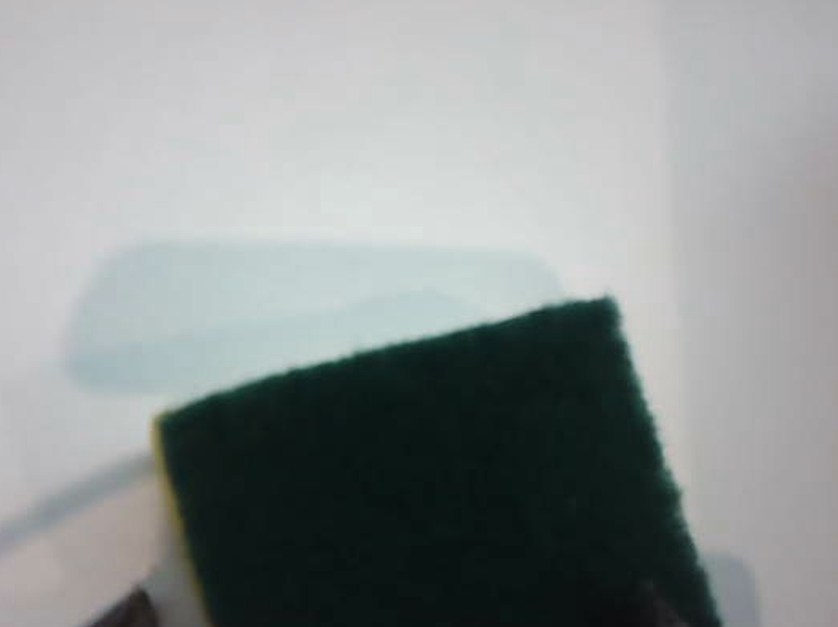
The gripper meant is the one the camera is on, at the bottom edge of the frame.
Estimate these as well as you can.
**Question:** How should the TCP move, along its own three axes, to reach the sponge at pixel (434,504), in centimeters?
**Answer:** 0.5 cm to the right, then 1.1 cm up, then 0.9 cm forward

